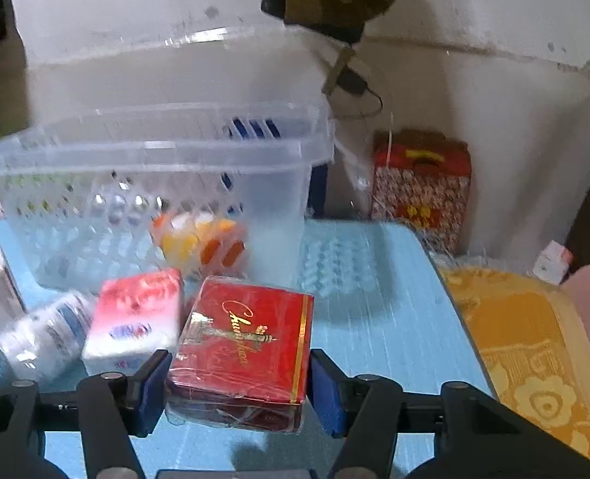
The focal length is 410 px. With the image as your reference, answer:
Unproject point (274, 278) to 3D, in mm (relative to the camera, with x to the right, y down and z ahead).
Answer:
(-14, 28, 285)

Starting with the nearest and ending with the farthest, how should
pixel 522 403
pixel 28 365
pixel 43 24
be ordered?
1. pixel 28 365
2. pixel 522 403
3. pixel 43 24

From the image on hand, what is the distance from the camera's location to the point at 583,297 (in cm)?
64.4

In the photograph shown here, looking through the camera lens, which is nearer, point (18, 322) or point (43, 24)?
point (18, 322)

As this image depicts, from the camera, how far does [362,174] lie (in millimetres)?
1064

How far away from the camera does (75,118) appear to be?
385 millimetres

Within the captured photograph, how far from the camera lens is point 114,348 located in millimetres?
189

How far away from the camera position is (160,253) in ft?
0.893

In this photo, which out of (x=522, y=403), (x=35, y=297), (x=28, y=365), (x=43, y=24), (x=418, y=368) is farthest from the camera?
(x=43, y=24)

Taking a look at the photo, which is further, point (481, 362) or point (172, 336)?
point (481, 362)

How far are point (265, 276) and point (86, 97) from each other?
1.036 m

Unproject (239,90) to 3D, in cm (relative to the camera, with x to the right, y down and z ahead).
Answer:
(-13.5, -38.8, 99.6)

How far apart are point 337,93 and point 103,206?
0.827 meters

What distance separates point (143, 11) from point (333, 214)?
2.536 ft

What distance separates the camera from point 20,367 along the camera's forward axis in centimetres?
18.2

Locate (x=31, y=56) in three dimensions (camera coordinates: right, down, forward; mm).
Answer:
(-787, -587, 965)

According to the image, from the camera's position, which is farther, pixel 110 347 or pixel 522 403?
pixel 522 403

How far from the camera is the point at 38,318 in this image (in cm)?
20.5

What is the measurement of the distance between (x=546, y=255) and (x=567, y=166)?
10.61 inches

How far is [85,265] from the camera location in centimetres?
28.7

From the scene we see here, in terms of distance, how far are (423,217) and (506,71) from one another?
471mm

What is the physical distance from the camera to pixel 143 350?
0.190 meters

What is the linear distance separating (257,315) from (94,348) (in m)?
0.107
